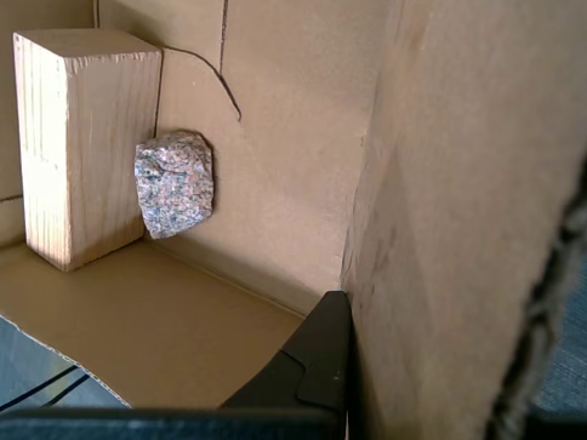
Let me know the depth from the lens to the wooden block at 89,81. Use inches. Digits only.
8.3
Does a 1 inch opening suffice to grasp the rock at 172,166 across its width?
no
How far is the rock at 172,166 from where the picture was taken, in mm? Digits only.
246
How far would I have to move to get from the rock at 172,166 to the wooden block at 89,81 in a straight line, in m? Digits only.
0.056
